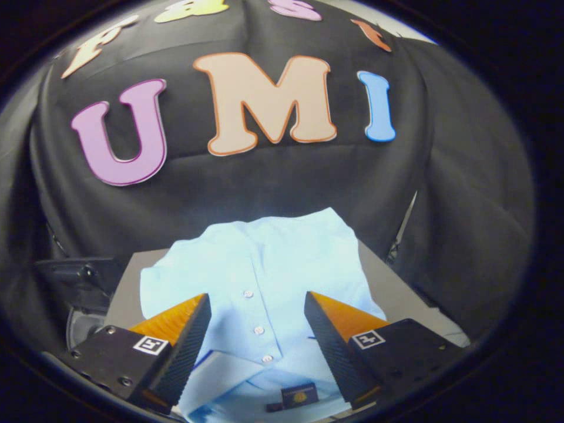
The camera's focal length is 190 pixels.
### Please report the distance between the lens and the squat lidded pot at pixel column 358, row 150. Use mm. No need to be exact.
Not in frame

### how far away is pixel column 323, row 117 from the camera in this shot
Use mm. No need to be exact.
434

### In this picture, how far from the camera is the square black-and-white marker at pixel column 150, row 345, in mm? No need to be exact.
50

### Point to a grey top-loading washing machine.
No grey top-loading washing machine in this image

